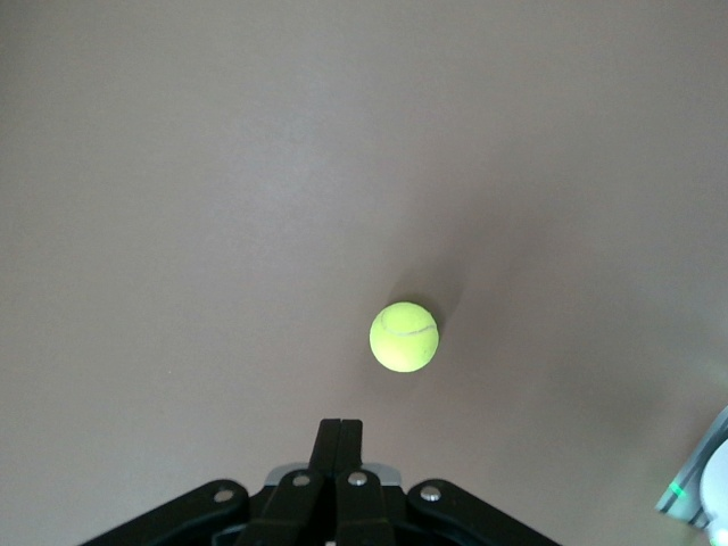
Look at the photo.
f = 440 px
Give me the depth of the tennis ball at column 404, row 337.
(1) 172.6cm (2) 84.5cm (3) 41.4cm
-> 3
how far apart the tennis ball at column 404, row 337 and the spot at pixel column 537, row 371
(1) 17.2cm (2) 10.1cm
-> 1
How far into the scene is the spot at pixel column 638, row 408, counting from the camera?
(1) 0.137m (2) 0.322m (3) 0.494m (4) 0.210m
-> 3
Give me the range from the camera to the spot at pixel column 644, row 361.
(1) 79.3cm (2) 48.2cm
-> 2
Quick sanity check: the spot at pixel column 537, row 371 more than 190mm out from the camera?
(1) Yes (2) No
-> 1
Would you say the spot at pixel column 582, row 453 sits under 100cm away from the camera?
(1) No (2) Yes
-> 2
